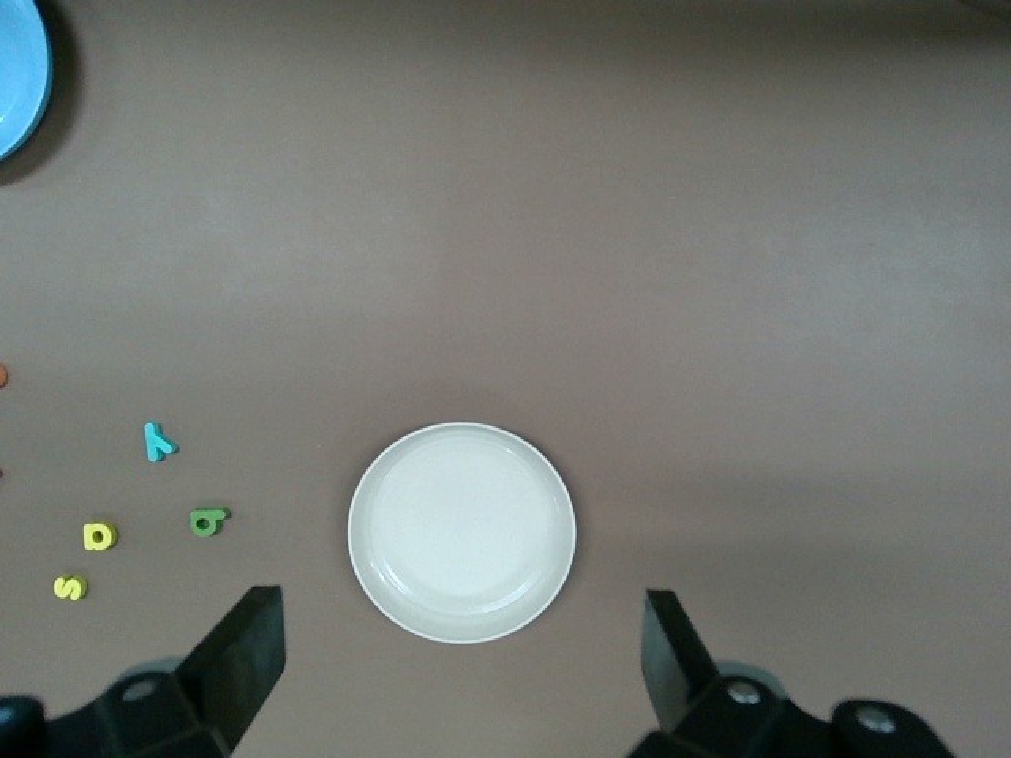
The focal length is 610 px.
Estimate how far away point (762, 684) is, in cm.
10.7
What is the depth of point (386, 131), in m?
0.527
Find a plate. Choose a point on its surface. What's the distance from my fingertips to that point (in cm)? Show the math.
Where the fingertips would meet: pixel (469, 603), depth ≈ 16.4 cm
Plate: pixel (462, 521), depth ≈ 54.9 cm
Forward = object depth − fingertip depth = 54.9 − 16.4 = 38.5 cm
Right of the fingertips ≈ -3.2 cm
Down from the fingertips ≈ 6.6 cm
Total distance = √(forward² + right² + down²) = √(38.5² + (-3.2)² + 6.6²) = 39.2 cm
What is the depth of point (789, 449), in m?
0.547
